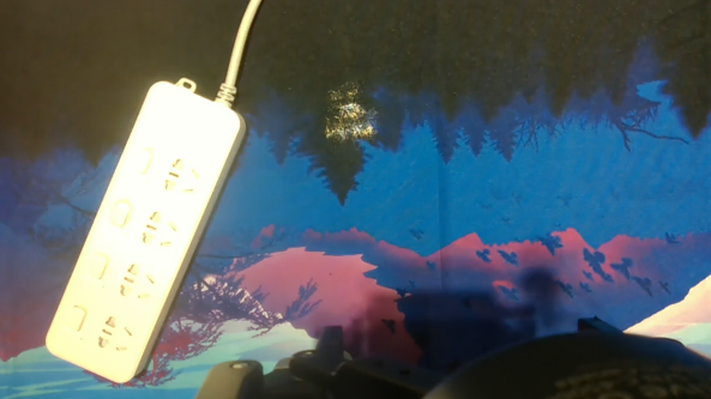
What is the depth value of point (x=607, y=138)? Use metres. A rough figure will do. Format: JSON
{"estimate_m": 0.42}

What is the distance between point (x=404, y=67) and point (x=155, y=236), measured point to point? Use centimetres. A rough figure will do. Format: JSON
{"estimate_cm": 23}

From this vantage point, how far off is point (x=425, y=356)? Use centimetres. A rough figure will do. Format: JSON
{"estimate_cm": 43}

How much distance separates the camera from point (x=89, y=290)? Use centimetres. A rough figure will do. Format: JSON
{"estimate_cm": 40}

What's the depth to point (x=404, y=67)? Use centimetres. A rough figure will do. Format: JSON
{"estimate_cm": 42}

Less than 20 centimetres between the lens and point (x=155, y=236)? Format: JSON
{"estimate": false}

